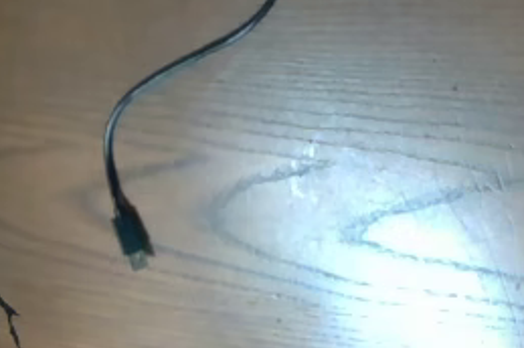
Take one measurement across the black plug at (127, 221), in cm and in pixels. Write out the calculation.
True size ~ 5.4 cm
Opposite edges: (119, 194), (143, 267)
Size in pixels = sqrt((143 - 119)**2 + (267 - 194)**2) = 77 px
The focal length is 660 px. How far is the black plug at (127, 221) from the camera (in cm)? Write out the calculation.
Distance = focal length * true size / size in pixels = 660 * 5.4 / 77 = 46.3 cm
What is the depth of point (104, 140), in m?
0.441
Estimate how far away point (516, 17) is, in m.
0.354
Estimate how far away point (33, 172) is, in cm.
46.2
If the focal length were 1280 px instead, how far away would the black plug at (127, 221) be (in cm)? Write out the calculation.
Distance = focal length * true size / size in pixels = 1280 * 5.4 / 77 = 89.8 cm
